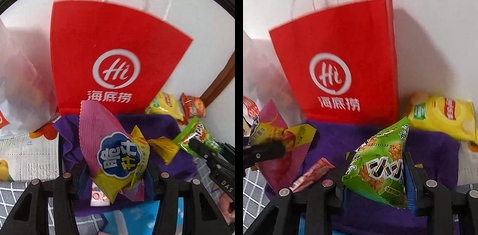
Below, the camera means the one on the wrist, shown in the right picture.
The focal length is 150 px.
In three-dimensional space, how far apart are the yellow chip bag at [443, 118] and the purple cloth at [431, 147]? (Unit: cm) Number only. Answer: 6.9
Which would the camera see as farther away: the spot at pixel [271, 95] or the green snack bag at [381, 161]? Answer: spot at pixel [271, 95]
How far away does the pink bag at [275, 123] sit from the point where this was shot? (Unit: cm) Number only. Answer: 16.1
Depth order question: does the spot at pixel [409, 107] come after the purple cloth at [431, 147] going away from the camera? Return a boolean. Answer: True
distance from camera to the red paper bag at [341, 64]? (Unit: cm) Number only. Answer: 22.6
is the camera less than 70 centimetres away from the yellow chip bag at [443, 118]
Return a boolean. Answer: True
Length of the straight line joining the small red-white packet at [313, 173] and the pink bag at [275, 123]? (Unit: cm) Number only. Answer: 13.6
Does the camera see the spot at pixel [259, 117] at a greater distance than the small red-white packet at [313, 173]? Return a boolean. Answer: False
